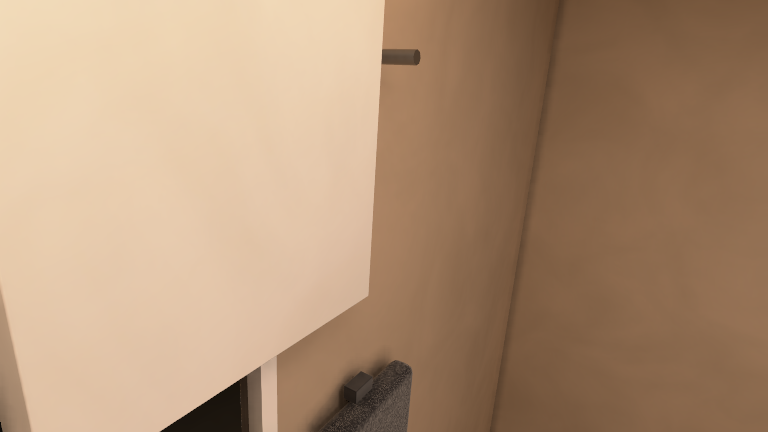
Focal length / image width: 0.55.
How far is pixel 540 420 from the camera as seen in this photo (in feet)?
7.14

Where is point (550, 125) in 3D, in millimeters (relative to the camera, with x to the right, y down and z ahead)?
(719, -391, 1854)

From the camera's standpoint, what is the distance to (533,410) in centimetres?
218.6

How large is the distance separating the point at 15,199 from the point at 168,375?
20.5 cm

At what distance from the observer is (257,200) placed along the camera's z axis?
44.8 centimetres

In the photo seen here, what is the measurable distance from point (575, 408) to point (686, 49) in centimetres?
162.1

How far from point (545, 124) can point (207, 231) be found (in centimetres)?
174.8

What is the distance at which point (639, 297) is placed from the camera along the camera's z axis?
1.81 meters

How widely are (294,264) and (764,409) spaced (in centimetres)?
206.9

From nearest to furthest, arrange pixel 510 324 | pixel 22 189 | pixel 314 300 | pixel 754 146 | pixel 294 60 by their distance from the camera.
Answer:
pixel 22 189
pixel 294 60
pixel 314 300
pixel 754 146
pixel 510 324

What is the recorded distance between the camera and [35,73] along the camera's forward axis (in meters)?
0.27

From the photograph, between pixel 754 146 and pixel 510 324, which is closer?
pixel 754 146

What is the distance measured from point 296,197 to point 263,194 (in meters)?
0.05

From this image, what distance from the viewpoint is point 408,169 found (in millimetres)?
931

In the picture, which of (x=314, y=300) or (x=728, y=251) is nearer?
(x=314, y=300)

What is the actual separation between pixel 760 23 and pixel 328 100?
169.6 centimetres

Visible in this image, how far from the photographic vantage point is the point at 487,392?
2096 millimetres

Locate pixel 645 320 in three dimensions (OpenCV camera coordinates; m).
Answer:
(1.108, 0.443, 1.819)

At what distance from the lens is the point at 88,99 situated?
297 millimetres

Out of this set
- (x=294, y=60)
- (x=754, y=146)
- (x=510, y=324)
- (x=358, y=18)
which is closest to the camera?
(x=294, y=60)

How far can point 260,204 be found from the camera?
452 mm

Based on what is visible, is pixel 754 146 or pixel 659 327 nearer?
pixel 754 146

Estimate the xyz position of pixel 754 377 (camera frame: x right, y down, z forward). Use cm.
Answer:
(143.0, 62.3, 165.7)
